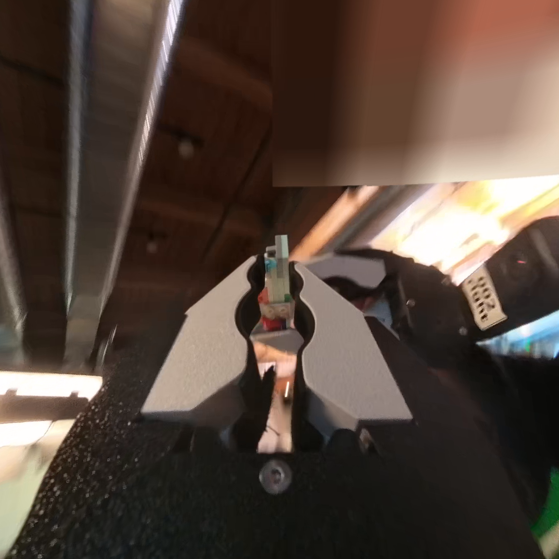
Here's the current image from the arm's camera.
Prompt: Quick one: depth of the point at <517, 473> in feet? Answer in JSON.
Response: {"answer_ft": 0.7}

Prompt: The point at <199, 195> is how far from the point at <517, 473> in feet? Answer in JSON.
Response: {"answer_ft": 9.8}

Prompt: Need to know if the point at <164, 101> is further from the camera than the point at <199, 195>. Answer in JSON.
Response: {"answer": false}

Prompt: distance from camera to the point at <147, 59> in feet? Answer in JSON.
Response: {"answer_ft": 4.6}

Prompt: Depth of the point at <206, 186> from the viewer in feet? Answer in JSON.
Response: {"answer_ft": 9.2}

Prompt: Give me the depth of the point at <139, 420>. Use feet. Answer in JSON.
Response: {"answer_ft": 0.2}

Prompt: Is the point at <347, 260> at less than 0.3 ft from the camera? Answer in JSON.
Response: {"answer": false}

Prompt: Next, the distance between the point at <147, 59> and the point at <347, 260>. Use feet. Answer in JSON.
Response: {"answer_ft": 5.9}

